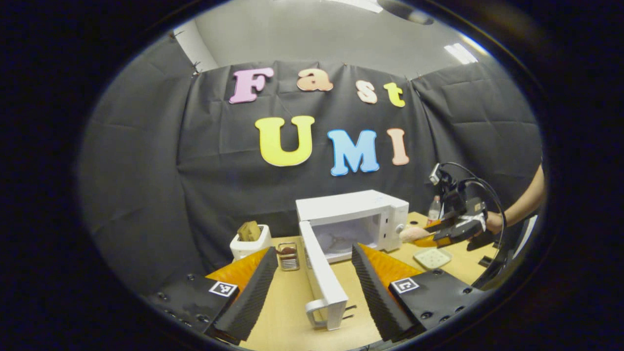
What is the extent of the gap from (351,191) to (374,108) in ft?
2.343

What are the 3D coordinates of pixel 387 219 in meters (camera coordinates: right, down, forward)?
(0.316, 0.203, 0.574)

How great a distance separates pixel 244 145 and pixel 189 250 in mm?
780

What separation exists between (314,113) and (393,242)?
2.997 ft

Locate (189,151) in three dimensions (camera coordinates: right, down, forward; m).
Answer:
(-0.719, -0.168, 0.704)

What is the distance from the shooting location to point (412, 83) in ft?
3.563

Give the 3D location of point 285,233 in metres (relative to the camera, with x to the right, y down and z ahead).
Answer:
(-0.161, 0.393, 0.874)

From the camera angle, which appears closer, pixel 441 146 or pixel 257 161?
pixel 257 161

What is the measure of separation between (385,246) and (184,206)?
109.1 centimetres

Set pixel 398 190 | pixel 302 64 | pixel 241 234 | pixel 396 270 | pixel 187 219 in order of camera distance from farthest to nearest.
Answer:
pixel 398 190
pixel 302 64
pixel 187 219
pixel 241 234
pixel 396 270

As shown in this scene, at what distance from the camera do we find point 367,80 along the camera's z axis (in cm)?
99.4

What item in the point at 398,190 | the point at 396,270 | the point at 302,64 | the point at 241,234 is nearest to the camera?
the point at 396,270

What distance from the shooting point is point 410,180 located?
1.087m

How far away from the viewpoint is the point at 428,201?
1.087 meters

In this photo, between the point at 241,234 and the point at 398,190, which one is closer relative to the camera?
the point at 241,234

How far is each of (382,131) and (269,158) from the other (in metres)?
0.816

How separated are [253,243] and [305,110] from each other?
2.801 ft

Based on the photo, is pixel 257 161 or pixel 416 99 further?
pixel 416 99

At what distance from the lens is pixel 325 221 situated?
1.638 ft

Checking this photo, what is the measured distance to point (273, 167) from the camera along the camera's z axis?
86.2cm

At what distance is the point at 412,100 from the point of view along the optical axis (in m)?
1.089

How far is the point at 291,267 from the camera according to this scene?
1.755 ft

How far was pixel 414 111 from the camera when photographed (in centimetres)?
109.8
